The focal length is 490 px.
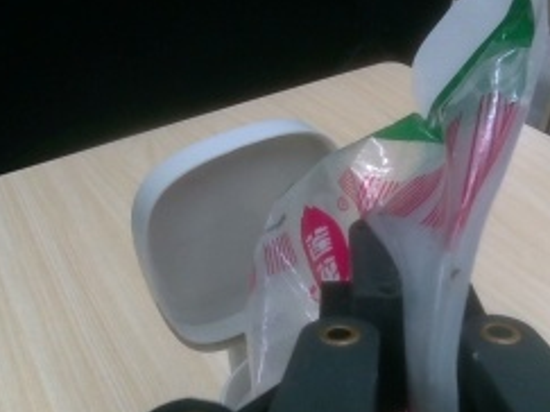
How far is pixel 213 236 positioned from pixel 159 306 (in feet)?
0.094

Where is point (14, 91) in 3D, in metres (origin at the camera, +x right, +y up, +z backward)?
(-0.251, 0.111, -0.521)

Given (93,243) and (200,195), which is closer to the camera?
(200,195)

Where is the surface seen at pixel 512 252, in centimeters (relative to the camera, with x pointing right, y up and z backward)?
(18.1, -3.5, -35.3)

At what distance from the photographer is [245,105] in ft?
1.774

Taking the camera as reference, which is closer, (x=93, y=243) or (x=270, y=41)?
(x=93, y=243)

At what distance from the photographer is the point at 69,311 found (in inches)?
13.21

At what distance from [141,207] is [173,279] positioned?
2.8 centimetres

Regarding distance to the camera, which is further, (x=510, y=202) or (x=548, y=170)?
(x=548, y=170)

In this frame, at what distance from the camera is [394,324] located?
7.8cm

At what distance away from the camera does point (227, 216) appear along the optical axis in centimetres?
16.1

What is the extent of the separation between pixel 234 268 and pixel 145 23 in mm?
454

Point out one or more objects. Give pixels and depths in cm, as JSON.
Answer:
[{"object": "white lid", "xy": [207, 229], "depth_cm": 15.8}]

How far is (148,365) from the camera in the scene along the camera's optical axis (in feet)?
0.980

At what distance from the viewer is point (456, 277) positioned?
7.4 cm

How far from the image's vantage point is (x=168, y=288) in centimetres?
16.0

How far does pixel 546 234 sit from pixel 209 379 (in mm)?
277

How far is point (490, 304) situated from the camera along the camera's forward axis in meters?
0.316
